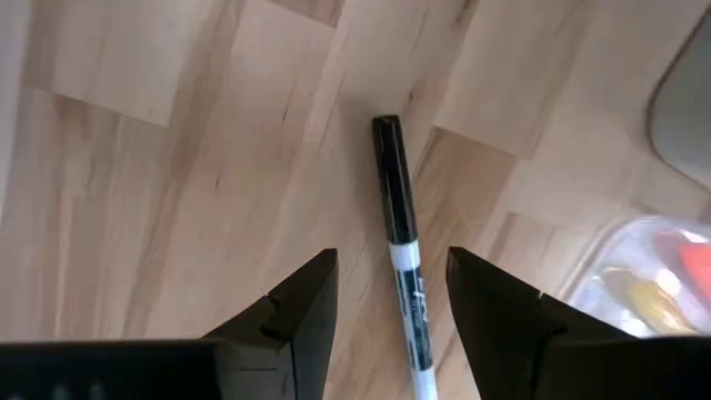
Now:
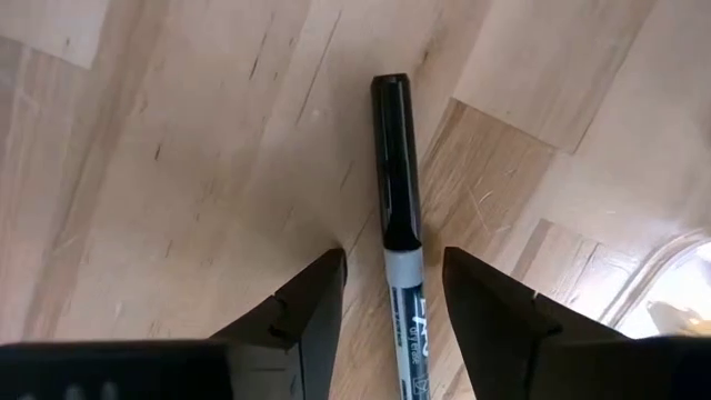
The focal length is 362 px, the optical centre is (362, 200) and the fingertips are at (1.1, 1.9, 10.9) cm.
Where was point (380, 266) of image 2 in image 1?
[386, 255]
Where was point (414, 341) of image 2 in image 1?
[416, 311]
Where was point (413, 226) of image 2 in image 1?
[410, 224]
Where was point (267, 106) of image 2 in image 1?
[295, 142]
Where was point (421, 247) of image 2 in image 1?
[417, 239]
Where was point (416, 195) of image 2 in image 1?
[409, 201]
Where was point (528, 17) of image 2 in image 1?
[485, 64]
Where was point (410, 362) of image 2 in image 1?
[414, 327]
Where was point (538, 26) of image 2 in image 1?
[493, 70]
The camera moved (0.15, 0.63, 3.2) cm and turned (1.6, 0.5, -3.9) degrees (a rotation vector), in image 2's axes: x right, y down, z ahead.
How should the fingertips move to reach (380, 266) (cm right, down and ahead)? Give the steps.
In image 1: (386, 255)
Lens distortion: small
Without the rotation = (386, 255) rotated by (-1.6, -0.5, 3.9) degrees = (379, 267)
Parallax in x = 379 - 380 = -1 px, too small to triangulate
Estimated depth ≈ 10.5 cm
Right of the camera = (x - centre x) × depth / focal length = (380 - 362) × 10.5 / 362 = 0.5 cm
Down from the camera = (y - centre y) × depth / focal length = (266 - 200) × 10.5 / 362 = 1.9 cm
Offset = (right, down, depth) - fingertips = (0.5, 1.9, 10.5) - (1.1, 1.9, 10.9) = (-0.6, 0.0, -0.4) cm
Between the fingers? yes
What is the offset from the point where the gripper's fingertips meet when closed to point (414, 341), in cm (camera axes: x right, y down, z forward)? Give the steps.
In image 1: (416, 311)
Lens distortion: small
Without the rotation = (416, 311) rotated by (-1.6, -0.5, 3.9) degrees = (405, 325)
Parallax in y = 325 - 341 = -16 px
Pixels from centre = 325 - 200 = 125 px
Depth = (focal length × move down - pixels from centre × move ahead) / parallax = (362 × 0.63 - 125 × 3.2) / (-16) = (228.06 - 400) / (-16) = -171.94 / (-16) = 10.7 cm
Right of the camera = (x - centre x) × depth / focal length = (414 - 362) × 10.7 / 362 = 1.5 cm
Down from the camera = (y - centre y) × depth / focal length = (341 - 200) × 10.7 / 362 = 4.2 cm
Offset = (right, down, depth) - fingertips = (1.5, 4.2, 10.7) - (1.1, 1.9, 10.9) = (0.4, 2.3, -0.2) cm
Between the fingers? no
